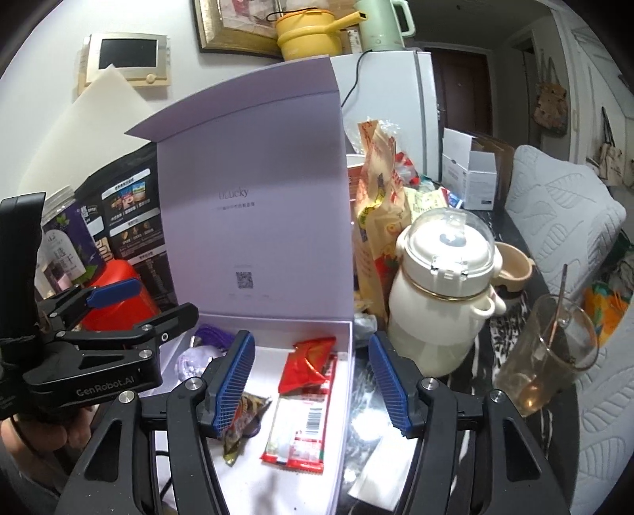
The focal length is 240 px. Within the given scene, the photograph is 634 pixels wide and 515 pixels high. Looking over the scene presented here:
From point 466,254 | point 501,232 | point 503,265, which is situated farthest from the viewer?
point 501,232

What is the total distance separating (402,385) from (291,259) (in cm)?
17.1

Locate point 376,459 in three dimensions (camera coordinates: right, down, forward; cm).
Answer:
(5.4, 15.9, 15.5)

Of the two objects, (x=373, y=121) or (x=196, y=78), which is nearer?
(x=373, y=121)

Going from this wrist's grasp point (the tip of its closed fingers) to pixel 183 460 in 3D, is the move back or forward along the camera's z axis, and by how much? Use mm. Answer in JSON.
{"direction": "back", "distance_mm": 87}

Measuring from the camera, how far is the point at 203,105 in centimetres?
17.6

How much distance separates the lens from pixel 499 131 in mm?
2109

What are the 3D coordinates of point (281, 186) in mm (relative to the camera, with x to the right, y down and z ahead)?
(-27, -77, 214)

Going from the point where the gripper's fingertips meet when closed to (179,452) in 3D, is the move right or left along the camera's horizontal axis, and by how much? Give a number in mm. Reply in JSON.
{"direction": "left", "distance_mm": 36}

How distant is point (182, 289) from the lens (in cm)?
27.6

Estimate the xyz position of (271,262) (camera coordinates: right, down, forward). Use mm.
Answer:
(-39, -8, 238)

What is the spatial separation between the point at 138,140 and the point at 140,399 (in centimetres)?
50.5

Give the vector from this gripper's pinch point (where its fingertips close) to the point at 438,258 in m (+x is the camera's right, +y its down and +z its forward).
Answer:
(0.087, -0.045, 0.025)

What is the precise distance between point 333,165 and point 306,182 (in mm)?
29

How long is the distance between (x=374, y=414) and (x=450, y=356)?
0.093 m

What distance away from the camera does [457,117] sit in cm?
244.9

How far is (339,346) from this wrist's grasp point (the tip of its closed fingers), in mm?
140

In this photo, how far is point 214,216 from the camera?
9.32 inches

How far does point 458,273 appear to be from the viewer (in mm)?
144

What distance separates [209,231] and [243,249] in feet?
0.149

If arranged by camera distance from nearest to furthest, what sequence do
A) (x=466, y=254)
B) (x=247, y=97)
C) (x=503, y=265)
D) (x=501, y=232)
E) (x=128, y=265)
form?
(x=466, y=254), (x=247, y=97), (x=128, y=265), (x=503, y=265), (x=501, y=232)

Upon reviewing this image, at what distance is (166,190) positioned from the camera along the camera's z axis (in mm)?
242

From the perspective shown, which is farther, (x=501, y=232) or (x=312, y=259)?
(x=501, y=232)

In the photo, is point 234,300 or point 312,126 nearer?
point 312,126

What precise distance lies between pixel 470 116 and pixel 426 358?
3716mm

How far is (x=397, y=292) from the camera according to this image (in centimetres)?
20.1

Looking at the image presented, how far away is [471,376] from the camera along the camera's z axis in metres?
0.211
